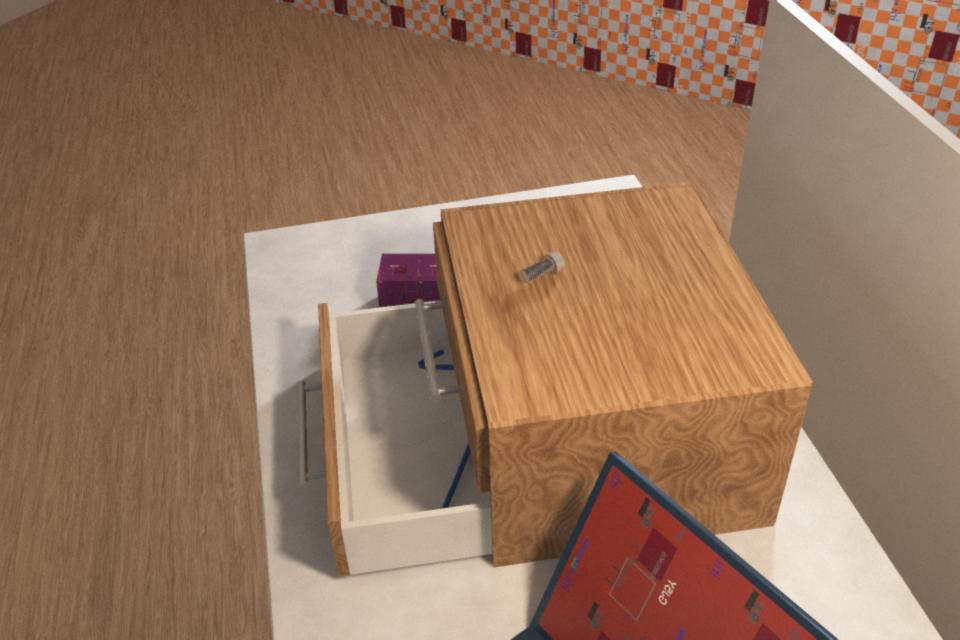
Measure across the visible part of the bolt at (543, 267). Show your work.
Actual size ≈ 5.5 cm
Edges: (520, 279), (562, 258)
Size in the image = √((562 − 520)² + (279 − 258)²) = 47 px
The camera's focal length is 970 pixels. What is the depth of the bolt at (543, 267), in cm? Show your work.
Depth = focal length × actual size ÷ size in the image = 970 × 5.5 ÷ 47 = 113.5 cm
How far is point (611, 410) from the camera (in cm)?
93.5
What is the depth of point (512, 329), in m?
1.031
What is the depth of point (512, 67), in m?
3.686
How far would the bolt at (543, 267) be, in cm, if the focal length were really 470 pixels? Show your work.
Depth = focal length × actual size ÷ size in the image = 470 × 5.5 ÷ 47 = 55.0 cm
